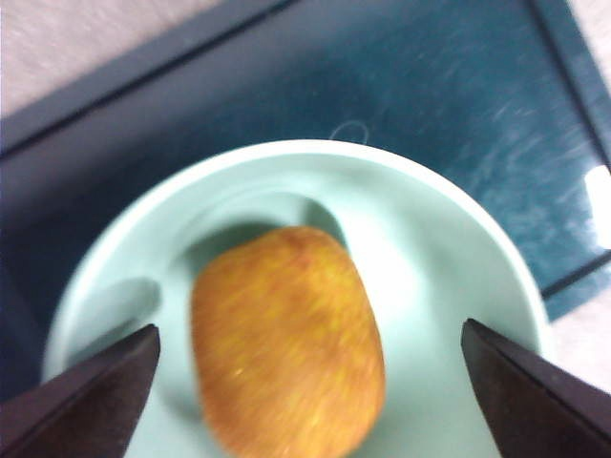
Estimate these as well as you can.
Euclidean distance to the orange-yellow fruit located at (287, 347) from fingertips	0.01 metres
